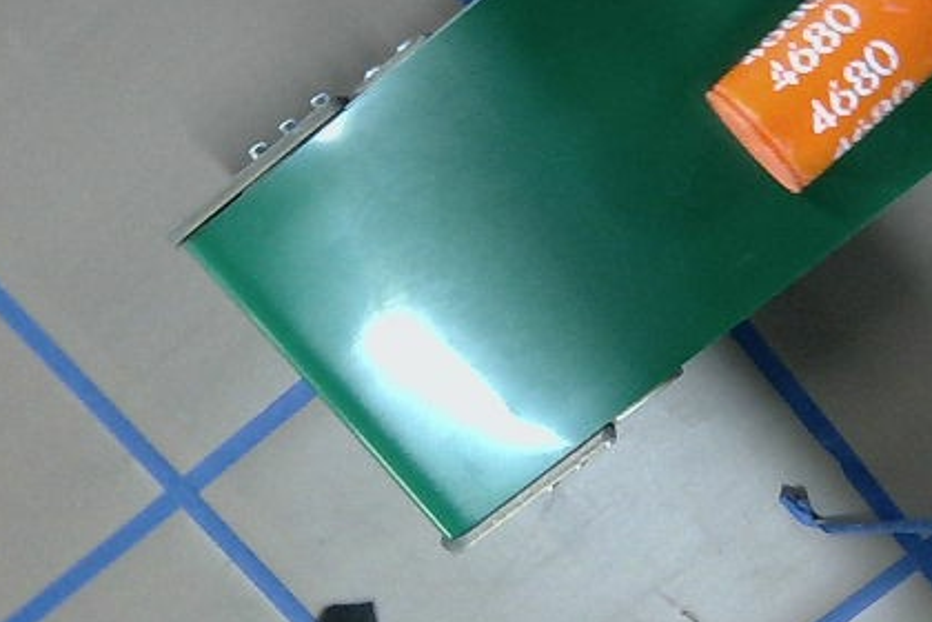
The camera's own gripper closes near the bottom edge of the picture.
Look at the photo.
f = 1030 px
The orange cylinder near (x=882, y=27), left or right of the fingertips, and how much? In mm, please. No need to be exact.
Answer:
75 mm to the right.
Determine, in the wrist camera frame, whether the TCP must shift up or down to point straight at the orange cylinder near (x=882, y=27).
Answer:
Up.
Teleop check — nudging the hand 470 mm forward, would it still be short of the orange cylinder near (x=882, y=27)? True or false?
Answer:
False.
